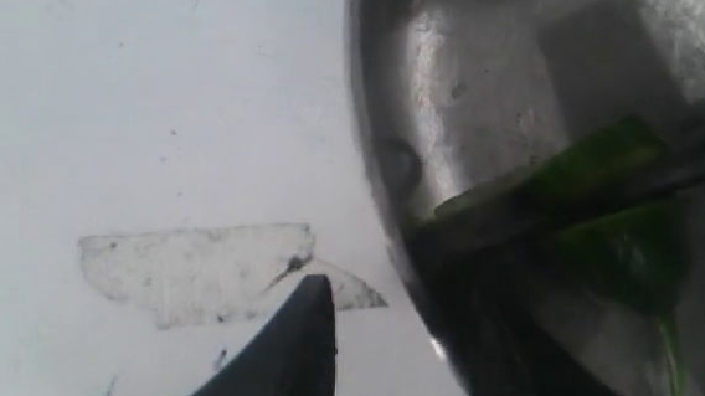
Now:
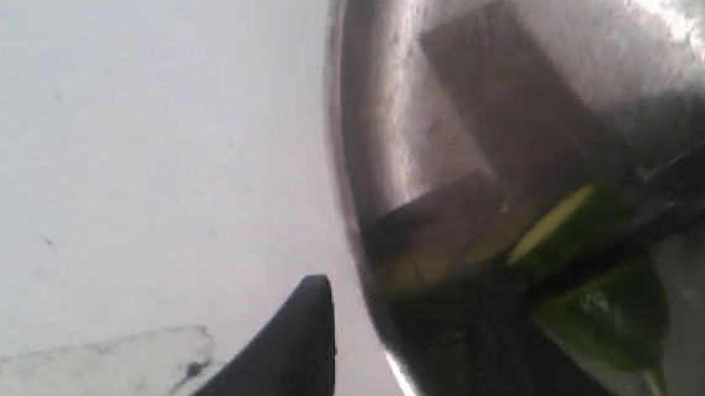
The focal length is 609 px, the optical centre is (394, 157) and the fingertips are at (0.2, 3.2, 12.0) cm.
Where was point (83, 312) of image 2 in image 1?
[197, 200]
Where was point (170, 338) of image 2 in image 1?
[275, 232]
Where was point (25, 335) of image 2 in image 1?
[143, 217]
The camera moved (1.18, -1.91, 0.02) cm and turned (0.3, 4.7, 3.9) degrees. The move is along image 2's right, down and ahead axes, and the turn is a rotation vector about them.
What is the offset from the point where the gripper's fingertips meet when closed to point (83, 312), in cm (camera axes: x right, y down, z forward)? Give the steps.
In image 1: (197, 200)
Lens distortion: small
With the camera's turn undone = (197, 200) rotated by (-0.3, -4.7, -3.9) degrees = (144, 220)
Parallax in y = 220 - 312 = -92 px
Pixels from centre = 220 - 157 = 63 px
Depth = (focal length * move down - pixels from centre * move ahead) / parallax = (609 * (-1.91) - 63 * 0.02) / (-92) = (-1163.19 - 1.26) / (-92) = -1164.45 / (-92) = 12.7 cm
Right of the camera = (x - centre x) * depth / focal length = (83 - 394) * 12.7 / 609 = -6.5 cm
Down from the camera = (y - centre y) * depth / focal length = (312 - 157) * 12.7 / 609 = 3.2 cm
Offset = (right, down, depth) - fingertips = (-6.5, 3.2, 12.7) - (0.2, 3.2, 12.0) = (-6.7, 0.0, 0.7) cm
Would the fingertips close on that exact spot? no
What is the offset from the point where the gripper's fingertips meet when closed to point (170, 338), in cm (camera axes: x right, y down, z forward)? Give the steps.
In image 1: (275, 232)
Lens distortion: small
With the camera's turn undone = (275, 232) rotated by (-0.3, -4.7, -3.9) degrees = (228, 247)
Parallax in y = 247 - 338 = -91 px
Pixels from centre = 247 - 157 = 90 px
Depth = (focal length * move down - pixels from centre * move ahead) / parallax = (609 * (-1.91) - 90 * 0.02) / (-91) = (-1163.19 - 1.8) / (-91) = -1164.99 / (-91) = 12.8 cm
Right of the camera = (x - centre x) * depth / focal length = (170 - 394) * 12.8 / 609 = -4.7 cm
Down from the camera = (y - centre y) * depth / focal length = (338 - 157) * 12.8 / 609 = 3.8 cm
Offset = (right, down, depth) - fingertips = (-4.7, 3.8, 12.8) - (0.2, 3.2, 12.0) = (-4.9, 0.6, 0.8) cm
Would the fingertips close on that exact spot? maybe
